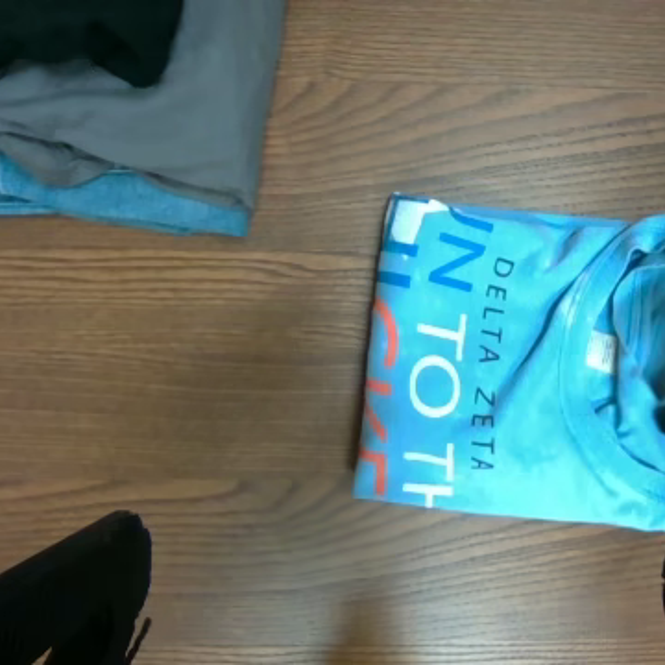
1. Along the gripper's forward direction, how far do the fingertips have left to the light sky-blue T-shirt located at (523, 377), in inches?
10.5 in.
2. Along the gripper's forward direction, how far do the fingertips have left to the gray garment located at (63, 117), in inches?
11.4 in.
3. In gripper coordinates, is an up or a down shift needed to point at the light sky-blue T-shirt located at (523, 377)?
Down.
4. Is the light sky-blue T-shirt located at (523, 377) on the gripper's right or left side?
Right.
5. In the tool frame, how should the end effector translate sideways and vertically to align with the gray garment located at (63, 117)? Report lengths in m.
Left: 0.200 m and up: 0.034 m.
